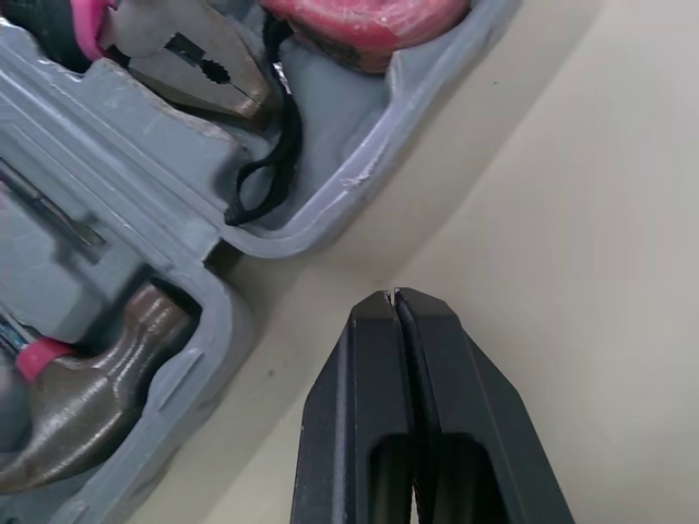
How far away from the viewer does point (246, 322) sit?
0.103m

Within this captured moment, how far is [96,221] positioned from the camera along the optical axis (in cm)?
11.2

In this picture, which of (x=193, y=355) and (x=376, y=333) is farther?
(x=193, y=355)

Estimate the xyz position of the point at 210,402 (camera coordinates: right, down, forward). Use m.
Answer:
(-0.034, 0.034, 0.105)

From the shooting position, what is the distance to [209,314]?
96 millimetres

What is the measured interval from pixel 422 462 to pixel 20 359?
0.338 feet

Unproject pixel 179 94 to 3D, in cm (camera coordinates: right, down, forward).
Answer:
(-4.5, -4.4, 11.2)

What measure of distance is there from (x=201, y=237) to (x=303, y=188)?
2.9cm

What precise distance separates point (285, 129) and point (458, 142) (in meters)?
0.046

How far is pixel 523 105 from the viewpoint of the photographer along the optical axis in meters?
0.115

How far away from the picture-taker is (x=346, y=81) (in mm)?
116

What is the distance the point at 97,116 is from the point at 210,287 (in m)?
0.059

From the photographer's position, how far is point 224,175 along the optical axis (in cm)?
10.6

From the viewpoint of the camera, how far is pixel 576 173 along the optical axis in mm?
109

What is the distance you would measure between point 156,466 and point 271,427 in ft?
0.092

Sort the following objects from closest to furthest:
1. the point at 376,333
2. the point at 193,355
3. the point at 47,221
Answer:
1. the point at 376,333
2. the point at 193,355
3. the point at 47,221

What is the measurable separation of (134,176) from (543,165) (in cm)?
10.4

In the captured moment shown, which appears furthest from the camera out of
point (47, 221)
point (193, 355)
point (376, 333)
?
point (47, 221)

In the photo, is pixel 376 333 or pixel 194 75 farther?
pixel 194 75

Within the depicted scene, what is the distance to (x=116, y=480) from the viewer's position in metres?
0.093

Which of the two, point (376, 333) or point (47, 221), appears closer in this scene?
point (376, 333)

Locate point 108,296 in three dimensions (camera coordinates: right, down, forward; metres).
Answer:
(-0.062, 0.009, 0.110)

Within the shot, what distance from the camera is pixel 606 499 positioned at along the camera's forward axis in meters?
0.094
